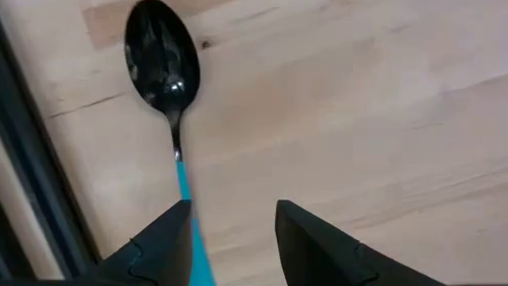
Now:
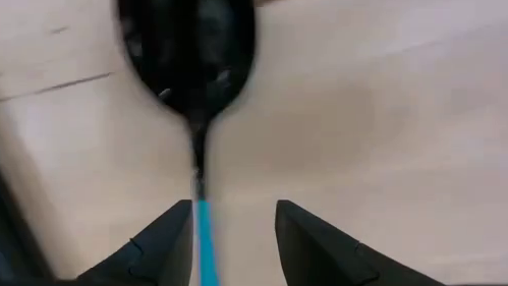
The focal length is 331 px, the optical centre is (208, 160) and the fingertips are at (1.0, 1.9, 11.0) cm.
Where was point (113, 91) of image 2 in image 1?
[126, 103]
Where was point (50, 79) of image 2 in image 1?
[89, 100]
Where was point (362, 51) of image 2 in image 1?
[269, 63]
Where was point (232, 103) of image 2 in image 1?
[192, 103]
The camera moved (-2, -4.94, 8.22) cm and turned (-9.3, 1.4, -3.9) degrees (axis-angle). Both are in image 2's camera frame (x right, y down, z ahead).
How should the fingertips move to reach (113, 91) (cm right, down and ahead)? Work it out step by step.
Match in image 1: (126, 103)
Lens distortion: small
Without the rotation = (126, 103) rotated by (9.3, -1.4, 3.9) degrees = (120, 39)
Disparity in y = 39 - 91 = -52 px
Pixels from centre = 39 - 160 = -121 px
Depth = (focal length * move down - pixels from centre * move ahead) / disparity = (331 * (-4.94) - (-121) * 8.22) / (-52) = (-1635.14 - (-994.62)) / (-52) = -640.52 / (-52) = 12.3 cm
Right of the camera = (x - centre x) * depth / focal length = (113 - 208) * 12.3 / 331 = -3.5 cm
Down from the camera = (y - centre y) * depth / focal length = (91 - 160) * 12.3 / 331 = -2.6 cm
From the fingertips = (right, down, depth) - fingertips = (-3.5, -2.6, 12.3) - (1.0, 1.9, 11.0) = (-4.5, -4.5, 1.3) cm
Between the fingers? no
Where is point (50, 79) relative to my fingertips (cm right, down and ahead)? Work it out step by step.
Match in image 1: (89, 100)
Lens distortion: small
Without the rotation = (89, 100) rotated by (9.3, -1.4, 3.9) degrees = (80, 33)
Disparity in y = 33 - 79 = -46 px
Pixels from centre = 33 - 160 = -127 px
Depth = (focal length * move down - pixels from centre * move ahead) / disparity = (331 * (-4.94) - (-127) * 8.22) / (-46) = (-1635.14 - (-1043.94)) / (-46) = -591.2 / (-46) = 12.9 cm
Right of the camera = (x - centre x) * depth / focal length = (50 - 208) * 12.9 / 331 = -6.2 cm
Down from the camera = (y - centre y) * depth / focal length = (79 - 160) * 12.9 / 331 = -3.2 cm
From the fingertips = (right, down, depth) - fingertips = (-6.2, -3.2, 12.9) - (1.0, 1.9, 11.0) = (-7.2, -5.1, 1.9) cm
Between the fingers? no
